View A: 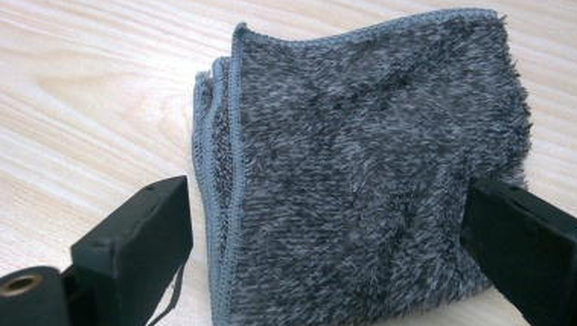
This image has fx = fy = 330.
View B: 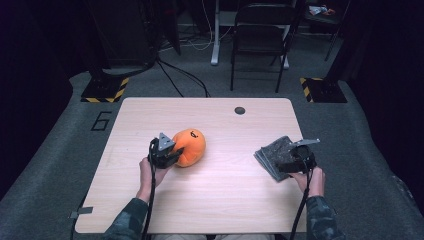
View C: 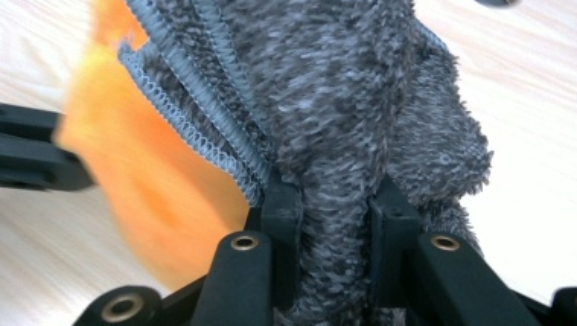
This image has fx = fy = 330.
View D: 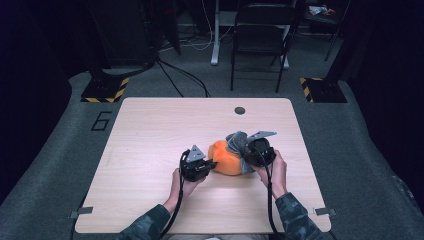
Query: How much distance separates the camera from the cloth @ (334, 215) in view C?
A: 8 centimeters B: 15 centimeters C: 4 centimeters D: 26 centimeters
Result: A: 8 centimeters
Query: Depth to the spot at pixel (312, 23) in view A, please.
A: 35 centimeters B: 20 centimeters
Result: B: 20 centimeters
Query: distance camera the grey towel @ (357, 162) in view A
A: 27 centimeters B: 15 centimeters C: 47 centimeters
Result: B: 15 centimeters
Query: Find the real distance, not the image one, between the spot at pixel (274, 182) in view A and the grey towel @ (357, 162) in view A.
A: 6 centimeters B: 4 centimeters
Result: B: 4 centimeters
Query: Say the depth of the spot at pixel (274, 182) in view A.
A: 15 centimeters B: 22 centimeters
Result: A: 15 centimeters
